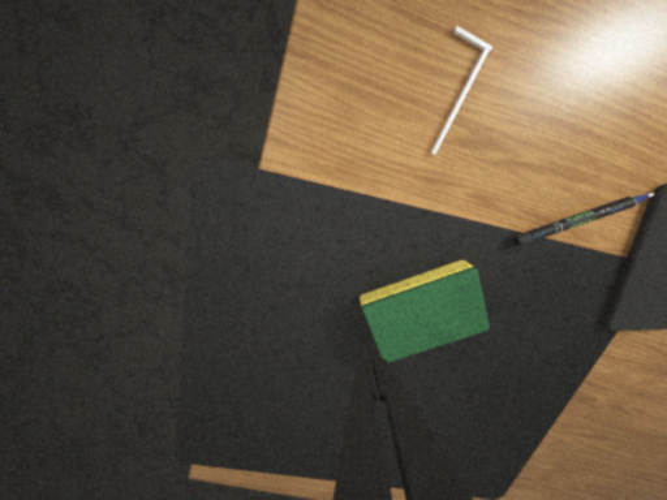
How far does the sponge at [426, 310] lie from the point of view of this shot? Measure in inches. 9.4
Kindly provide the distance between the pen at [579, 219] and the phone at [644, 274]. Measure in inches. 4.1
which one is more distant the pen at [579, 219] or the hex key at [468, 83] pen
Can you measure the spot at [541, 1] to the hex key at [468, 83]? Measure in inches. 2.8
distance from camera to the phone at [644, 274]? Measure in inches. 10.0
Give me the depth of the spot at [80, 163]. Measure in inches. 31.6
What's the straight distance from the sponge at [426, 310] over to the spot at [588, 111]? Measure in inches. 8.5
